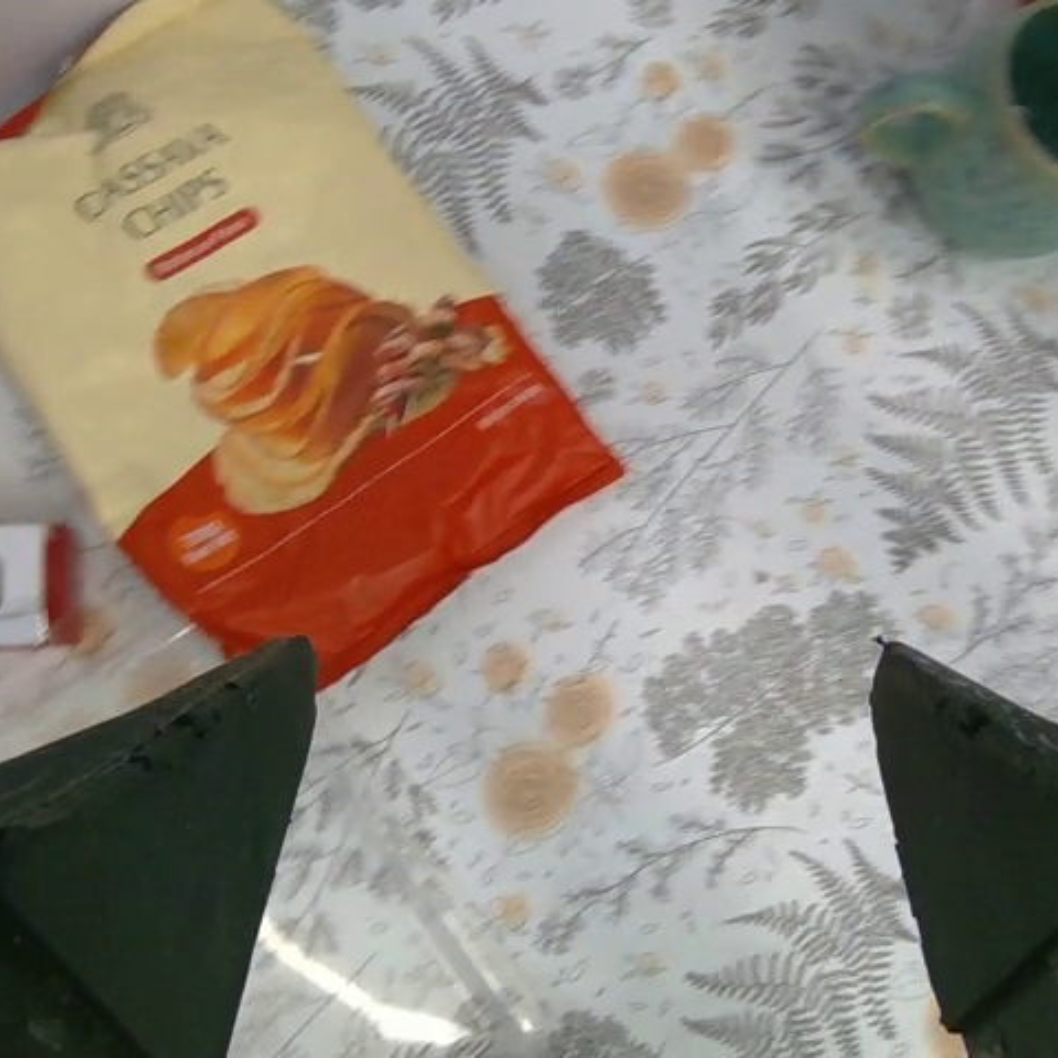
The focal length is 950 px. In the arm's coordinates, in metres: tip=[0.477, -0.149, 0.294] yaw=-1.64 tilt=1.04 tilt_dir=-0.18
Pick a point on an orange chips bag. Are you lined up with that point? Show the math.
Orange chips bag: at (325, 439)
Spot straight below the gripper: (475, 676)
Gap right in the image ≈ -0.066 m
Gap up in the image ≈ 0.098 m
Image right, in the arm's axes = (cos(yaw), sin(yaw)) = (cos(-1.64), sin(-1.64)) = (-0.069, -0.998)
Image up, in the arm's axes = (-sin(yaw), cos(yaw)) = (0.998, -0.069)
Move = gap right * image right + gap up * image up = -0.066 * (-0.069, -0.998) + 0.098 * (0.998, -0.069) = (0.102, 0.059) m
Goal = tip + move = (0.477, -0.149) + (0.102, 0.059) = (0.579, -0.090) m
Length of the move = sqrt(0.102^2 + 0.059^2) = 0.118 m
Lined up (within 0.02 m)? 0.118 >= 0.02, so no
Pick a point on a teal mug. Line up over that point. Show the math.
Teal mug: at (1026, 137)
Spot straight below the gripper: (475, 676)
Gap right in the image ≈ 0.224 m
Gap up in the image ≈ 0.229 m
Image right, in the arm's axes = (cos(yaw), sin(yaw)) = (cos(-1.64), sin(-1.64)) = (-0.069, -0.998)
Image up, in the arm's axes = (-sin(yaw), cos(yaw)) = (0.998, -0.069)
Move = gap right * image right + gap up * image up = 0.224 * (-0.069, -0.998) + 0.229 * (0.998, -0.069) = (0.213, -0.239) m
Goal = tip + move = (0.477, -0.149) + (0.213, -0.239) = (0.690, -0.388) m
Length of the move = sqrt(0.213^2 + (-0.239)^2) = 0.320 m
Lined up before moving (within 0.02 m)? 0.320 >= 0.02, so no
